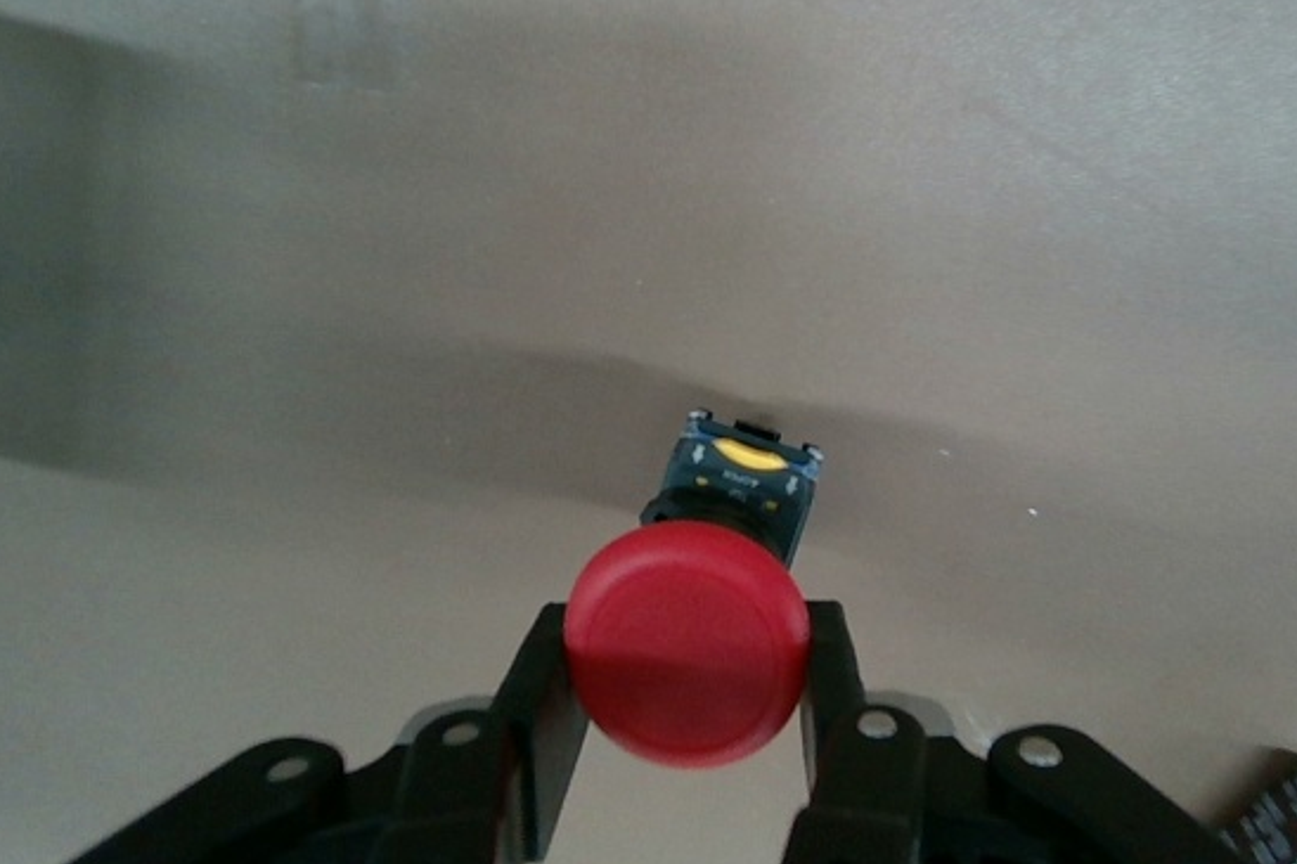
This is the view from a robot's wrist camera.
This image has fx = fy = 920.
The real-world width of the red button seen at (x=687, y=630) is close to thirty-six millimetres.
Measured from the camera, the farther of the red button seen at (x=687, y=630) and the yellow button seen at (x=751, y=458) is the yellow button.
The 3D distance between the red button seen at (x=687, y=630) and the yellow button seen at (x=751, y=458) comes to forty-two millimetres.
